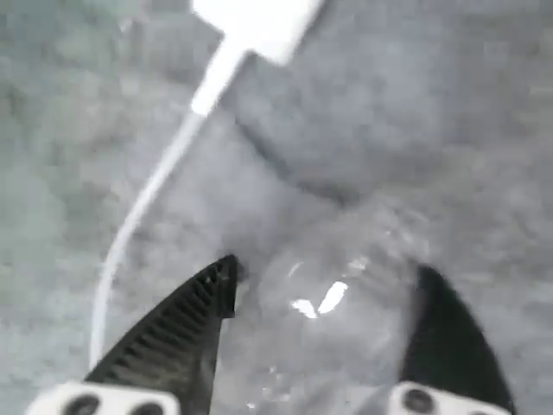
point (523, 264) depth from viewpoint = 123 millimeters
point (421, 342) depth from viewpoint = 93 millimeters
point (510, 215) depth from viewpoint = 118 millimeters
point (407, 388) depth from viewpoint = 77 millimeters
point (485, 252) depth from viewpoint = 125 millimeters
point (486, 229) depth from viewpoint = 122 millimeters
